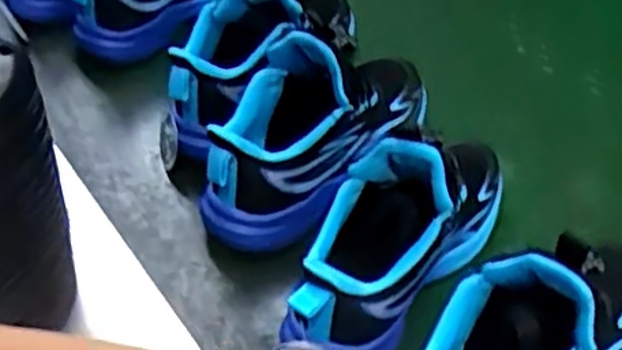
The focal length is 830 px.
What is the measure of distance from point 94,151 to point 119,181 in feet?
0.17

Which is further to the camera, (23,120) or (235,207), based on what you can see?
(235,207)

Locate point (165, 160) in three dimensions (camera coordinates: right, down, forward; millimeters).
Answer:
(-120, -12, 679)

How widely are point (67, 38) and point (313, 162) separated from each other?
0.36 m

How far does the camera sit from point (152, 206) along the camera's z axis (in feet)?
2.19

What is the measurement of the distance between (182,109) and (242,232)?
0.11 meters

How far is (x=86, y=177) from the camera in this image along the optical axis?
2.257ft

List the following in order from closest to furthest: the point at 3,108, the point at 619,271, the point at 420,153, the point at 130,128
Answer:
the point at 3,108, the point at 420,153, the point at 619,271, the point at 130,128

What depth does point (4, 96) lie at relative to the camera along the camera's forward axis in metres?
0.44

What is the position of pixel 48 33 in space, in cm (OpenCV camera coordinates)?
(-27.4, -14.8, 85.3)

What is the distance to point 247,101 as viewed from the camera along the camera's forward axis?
635 mm

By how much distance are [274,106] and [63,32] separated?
30.5 cm

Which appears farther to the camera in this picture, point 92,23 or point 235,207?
point 92,23

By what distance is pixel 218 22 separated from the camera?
0.69m

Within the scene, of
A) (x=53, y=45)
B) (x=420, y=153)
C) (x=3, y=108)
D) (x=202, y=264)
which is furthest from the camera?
(x=53, y=45)

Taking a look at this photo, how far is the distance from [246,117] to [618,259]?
28.2 centimetres

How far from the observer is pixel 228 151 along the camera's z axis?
570 millimetres

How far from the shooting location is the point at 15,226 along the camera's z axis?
1.507ft

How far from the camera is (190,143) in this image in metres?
0.67

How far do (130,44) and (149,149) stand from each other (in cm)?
13.6

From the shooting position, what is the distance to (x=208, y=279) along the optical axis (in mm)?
624

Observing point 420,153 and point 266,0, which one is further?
point 266,0

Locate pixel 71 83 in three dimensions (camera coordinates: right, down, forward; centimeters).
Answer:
(-22.8, -8.7, 77.7)
